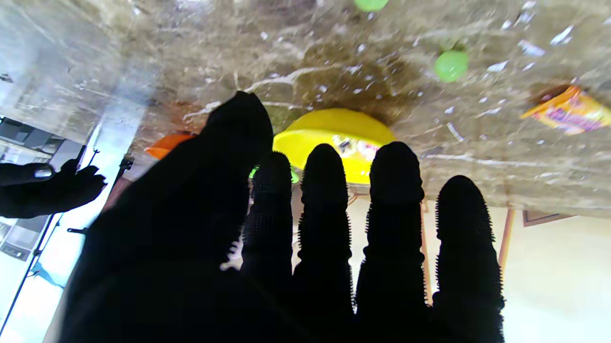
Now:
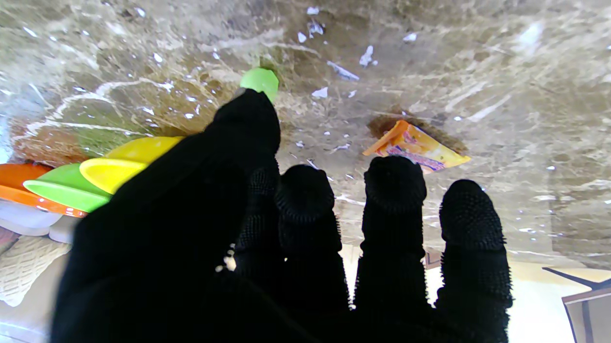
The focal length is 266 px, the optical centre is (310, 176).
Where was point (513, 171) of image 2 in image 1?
out of view
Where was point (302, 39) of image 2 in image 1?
[506, 25]
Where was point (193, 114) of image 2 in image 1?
[362, 90]
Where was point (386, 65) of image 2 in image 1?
[577, 42]
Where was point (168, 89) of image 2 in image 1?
[353, 71]
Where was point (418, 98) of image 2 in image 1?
[596, 67]
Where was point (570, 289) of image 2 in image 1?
out of view
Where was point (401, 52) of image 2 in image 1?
[598, 30]
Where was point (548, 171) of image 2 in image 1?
out of view
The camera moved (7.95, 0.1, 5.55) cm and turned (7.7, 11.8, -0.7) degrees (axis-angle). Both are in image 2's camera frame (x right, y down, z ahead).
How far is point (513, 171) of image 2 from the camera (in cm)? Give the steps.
Same point in image 1: out of view, so can't triangulate
Estimated depth ~ 18.6 cm
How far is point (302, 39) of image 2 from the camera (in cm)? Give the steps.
Same point in image 1: (506, 25)
Lens distortion: small
Without the rotation = (506, 25) rotated by (-7.7, -11.8, 0.7) degrees = (425, 84)
Disparity in x = 425 - 302 = 123 px
Pixels from centre = 425 - 310 = 115 px
Depth = (focal length * move right - pixels from centre * move ahead) / disparity = (266 * 7.95 - 115 * 5.55) / 123 = (2114.7 - 638.25) / 123 = 1476.45 / 123 = 12.0 cm
